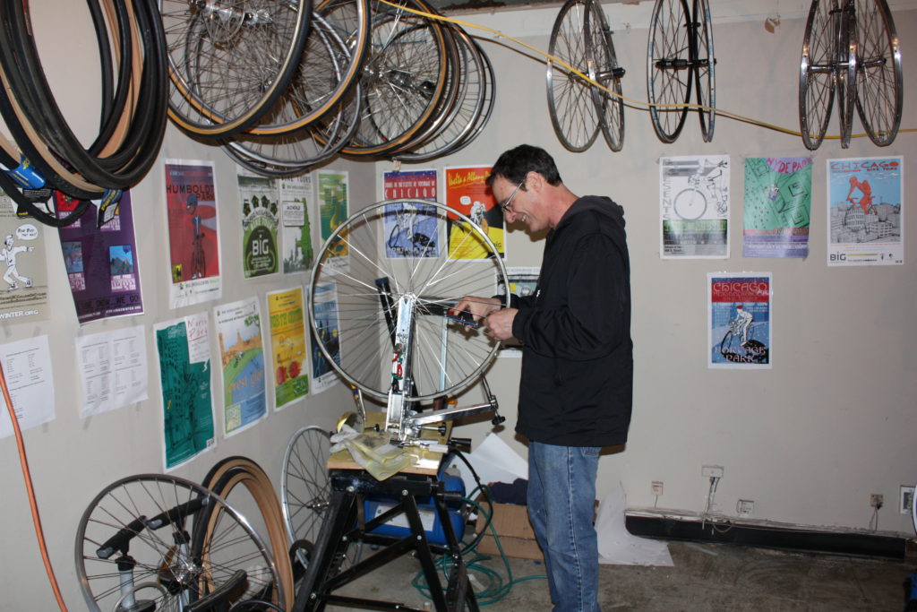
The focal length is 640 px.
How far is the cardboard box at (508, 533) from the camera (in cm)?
286.9
